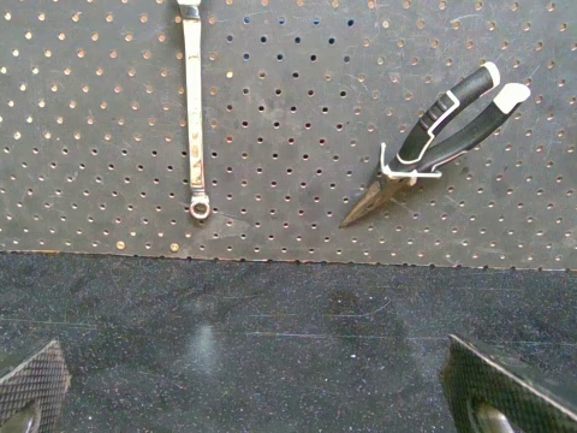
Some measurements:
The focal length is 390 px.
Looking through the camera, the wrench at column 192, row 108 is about 12.1 in away.
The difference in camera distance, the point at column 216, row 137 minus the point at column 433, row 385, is 2.0 in.
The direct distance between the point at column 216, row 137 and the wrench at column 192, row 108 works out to 1.2 in.
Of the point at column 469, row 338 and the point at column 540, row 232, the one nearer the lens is the point at column 469, row 338.
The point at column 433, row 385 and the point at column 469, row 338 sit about 2.3 in from each other.
